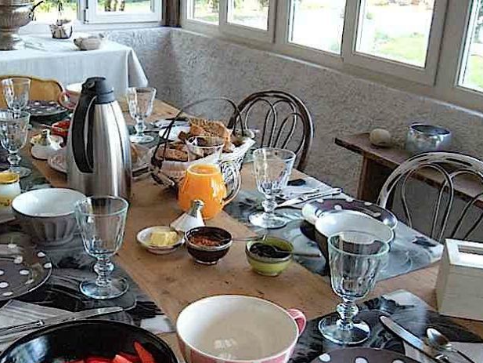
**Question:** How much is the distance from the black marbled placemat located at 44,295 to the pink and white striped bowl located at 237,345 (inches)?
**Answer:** It's about 13.6 inches.

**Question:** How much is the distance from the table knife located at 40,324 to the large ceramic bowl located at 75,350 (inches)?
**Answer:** It's about 5.1 inches.

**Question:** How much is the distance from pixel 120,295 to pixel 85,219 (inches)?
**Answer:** It's about 5.0 inches.

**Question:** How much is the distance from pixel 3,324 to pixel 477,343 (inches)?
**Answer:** It's about 27.0 inches.

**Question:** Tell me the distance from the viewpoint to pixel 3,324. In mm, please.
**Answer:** The depth is 1436 millimetres.

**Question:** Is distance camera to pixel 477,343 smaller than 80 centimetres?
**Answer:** No.

